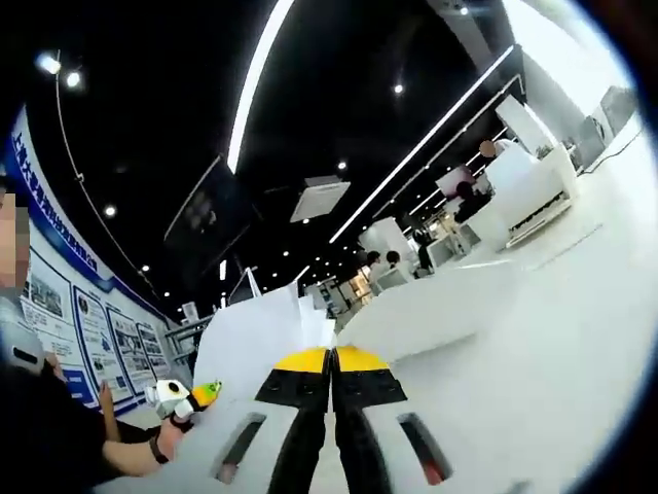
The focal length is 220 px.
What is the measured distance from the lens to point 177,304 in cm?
439.6

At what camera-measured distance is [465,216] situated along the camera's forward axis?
7.204ft

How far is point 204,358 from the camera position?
264 millimetres

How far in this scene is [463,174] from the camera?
2611 mm

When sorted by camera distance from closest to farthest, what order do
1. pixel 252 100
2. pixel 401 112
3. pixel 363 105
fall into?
1. pixel 252 100
2. pixel 363 105
3. pixel 401 112

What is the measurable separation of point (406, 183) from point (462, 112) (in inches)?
95.52

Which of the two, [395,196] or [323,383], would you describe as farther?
[395,196]

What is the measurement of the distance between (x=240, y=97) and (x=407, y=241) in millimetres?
5560

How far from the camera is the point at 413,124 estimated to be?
3.340m

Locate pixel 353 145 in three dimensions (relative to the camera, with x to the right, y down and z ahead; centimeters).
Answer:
(39.0, -172.0, 327.8)

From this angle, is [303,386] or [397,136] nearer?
[303,386]

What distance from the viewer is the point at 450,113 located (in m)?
2.923

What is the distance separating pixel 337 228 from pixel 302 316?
5.206m

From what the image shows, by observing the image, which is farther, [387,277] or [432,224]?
[432,224]

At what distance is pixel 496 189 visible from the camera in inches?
26.17

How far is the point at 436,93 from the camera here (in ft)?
8.866

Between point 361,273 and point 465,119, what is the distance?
15.031 ft

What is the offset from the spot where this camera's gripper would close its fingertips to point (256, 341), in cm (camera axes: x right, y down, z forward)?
(-10.5, 6.2, 12.2)

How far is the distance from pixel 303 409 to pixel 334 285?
5090 millimetres

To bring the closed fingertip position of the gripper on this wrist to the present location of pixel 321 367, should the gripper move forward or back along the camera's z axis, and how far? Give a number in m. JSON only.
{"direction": "back", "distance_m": 0.040}

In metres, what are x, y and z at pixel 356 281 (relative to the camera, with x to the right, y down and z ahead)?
(0.608, 0.722, 4.884)

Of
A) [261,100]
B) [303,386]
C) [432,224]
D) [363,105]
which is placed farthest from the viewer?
[432,224]

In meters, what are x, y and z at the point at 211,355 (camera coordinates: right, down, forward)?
(-0.179, 0.160, 0.264)

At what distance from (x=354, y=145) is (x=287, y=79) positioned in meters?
1.746

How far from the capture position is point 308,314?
24.4 cm

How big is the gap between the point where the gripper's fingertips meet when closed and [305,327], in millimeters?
117

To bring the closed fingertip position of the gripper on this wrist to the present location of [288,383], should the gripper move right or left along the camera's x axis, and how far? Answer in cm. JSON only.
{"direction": "left", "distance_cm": 2.8}
